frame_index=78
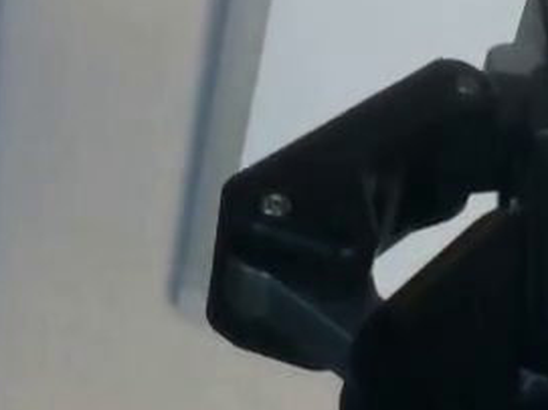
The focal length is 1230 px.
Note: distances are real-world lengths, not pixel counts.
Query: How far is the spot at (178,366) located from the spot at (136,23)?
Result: 198 millimeters
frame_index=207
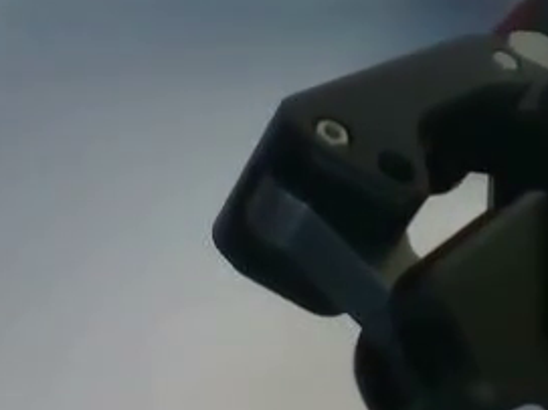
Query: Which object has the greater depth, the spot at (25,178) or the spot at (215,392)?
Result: The spot at (215,392)
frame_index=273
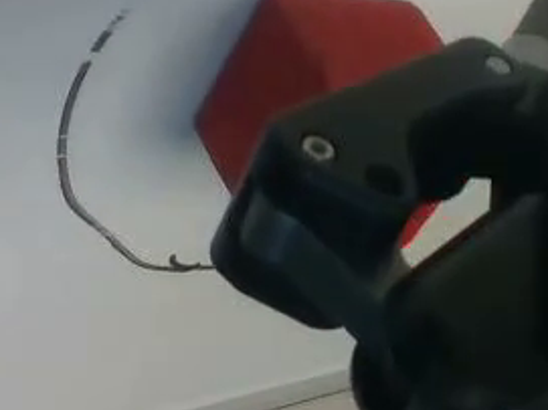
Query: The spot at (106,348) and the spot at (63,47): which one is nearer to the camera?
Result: The spot at (63,47)
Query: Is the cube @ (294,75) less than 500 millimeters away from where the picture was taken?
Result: Yep
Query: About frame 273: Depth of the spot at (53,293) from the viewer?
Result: 386 millimeters
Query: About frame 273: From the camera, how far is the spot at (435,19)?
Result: 333 millimeters
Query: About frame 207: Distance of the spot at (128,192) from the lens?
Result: 313 millimeters
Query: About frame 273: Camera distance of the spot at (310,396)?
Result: 511 millimeters
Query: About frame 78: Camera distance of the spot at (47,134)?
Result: 577 millimeters
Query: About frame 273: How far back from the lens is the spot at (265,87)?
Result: 298 millimeters
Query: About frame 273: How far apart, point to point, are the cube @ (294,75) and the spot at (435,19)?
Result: 65 millimeters
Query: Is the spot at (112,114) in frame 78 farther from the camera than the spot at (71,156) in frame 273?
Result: Yep
